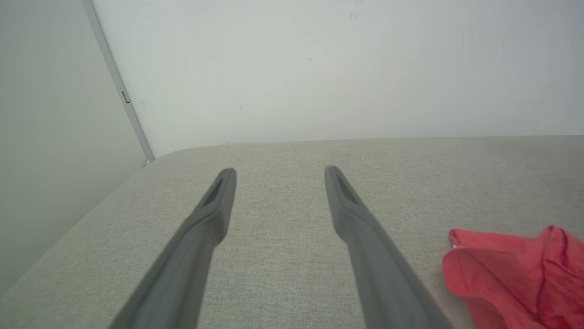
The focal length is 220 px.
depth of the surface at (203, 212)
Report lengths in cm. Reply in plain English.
That's 7.9 cm.
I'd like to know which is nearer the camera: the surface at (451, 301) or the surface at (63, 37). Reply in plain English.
The surface at (451, 301) is the nearer one.
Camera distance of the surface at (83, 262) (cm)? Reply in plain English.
The surface at (83, 262) sits about 25.7 cm away.
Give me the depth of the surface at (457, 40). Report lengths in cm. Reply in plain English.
Around 53.8 cm.
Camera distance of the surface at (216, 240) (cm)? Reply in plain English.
Close to 8.2 cm.
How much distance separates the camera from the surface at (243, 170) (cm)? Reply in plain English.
Depth: 40.0 cm.
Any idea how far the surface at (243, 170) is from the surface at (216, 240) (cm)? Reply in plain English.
Somewhere around 32.3 cm.
